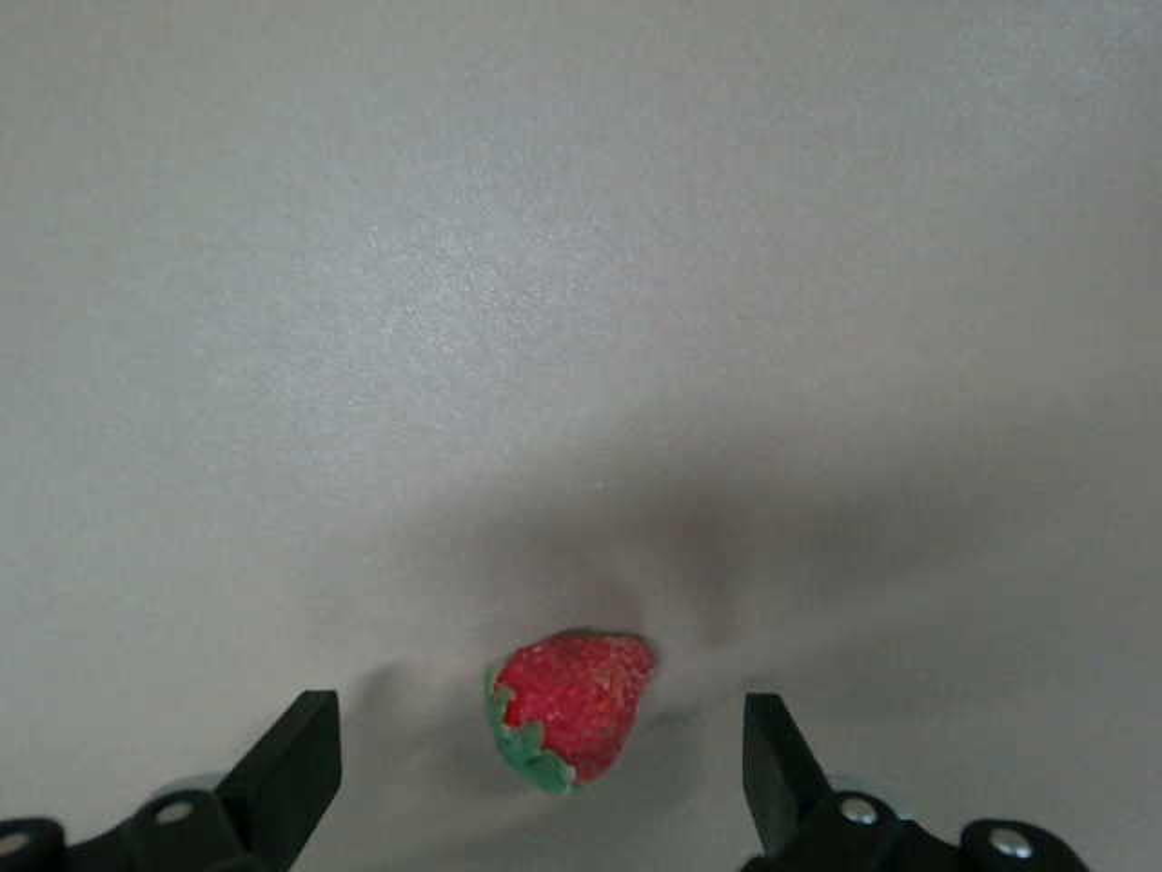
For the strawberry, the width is 30 millimetres.
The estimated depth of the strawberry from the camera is 138 millimetres.
